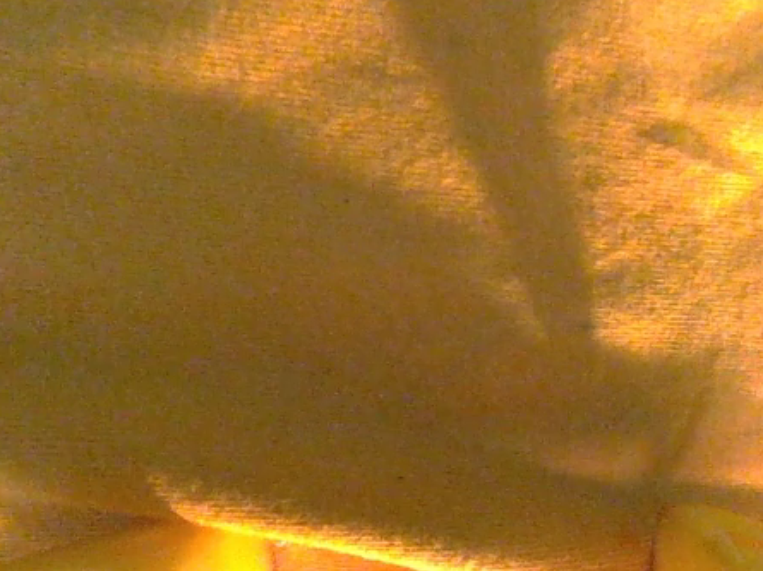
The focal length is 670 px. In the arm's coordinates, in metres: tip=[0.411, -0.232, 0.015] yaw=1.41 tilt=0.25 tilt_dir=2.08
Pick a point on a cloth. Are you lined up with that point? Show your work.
Cloth: at (410, 516)
Spot straight below the gripper: (453, 537)
Error right in the picture ≈ -0.006 m
Error up in the picture ≈ 0.008 m
Picture right, in the arm's axes = (cos(yaw), sin(yaw)) = (cos(1.41), sin(1.41)) = (0.160, 0.987)
Picture up, in the arm's axes = (-sin(yaw), cos(yaw)) = (-0.987, 0.160)
Move = error right × picture right + error up × picture up = -0.006 × (0.160, 0.987) + 0.008 × (-0.987, 0.160) = (-0.009, -0.005) m
Target = tip + move = (0.411, -0.232) + (-0.009, -0.005) = (0.402, -0.237) m
Distance to move = √((-0.009)² + (-0.005)²) = 0.010 m
Lined up (within 0.02 m)? 0.010 < 0.02, so yes
